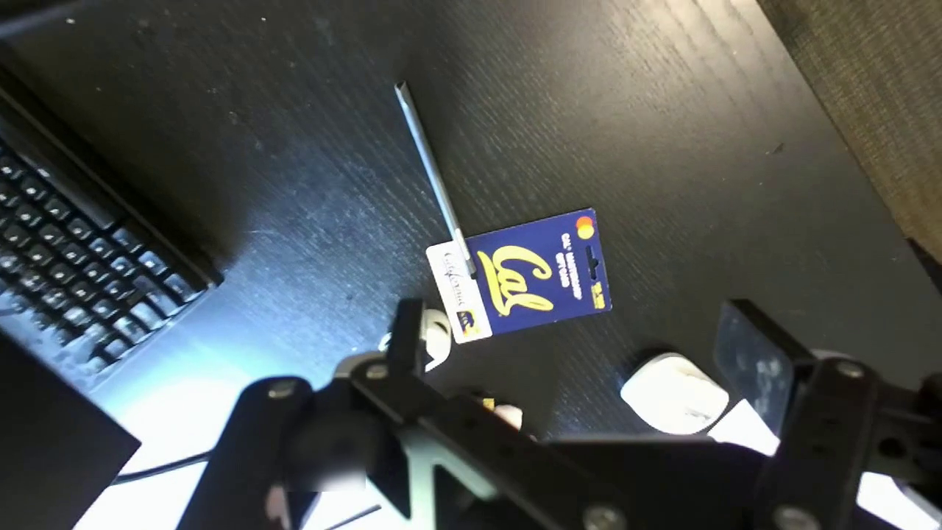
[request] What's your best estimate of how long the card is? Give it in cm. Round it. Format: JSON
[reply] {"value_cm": 13}
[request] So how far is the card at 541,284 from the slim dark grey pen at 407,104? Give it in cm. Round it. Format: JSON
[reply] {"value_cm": 18}
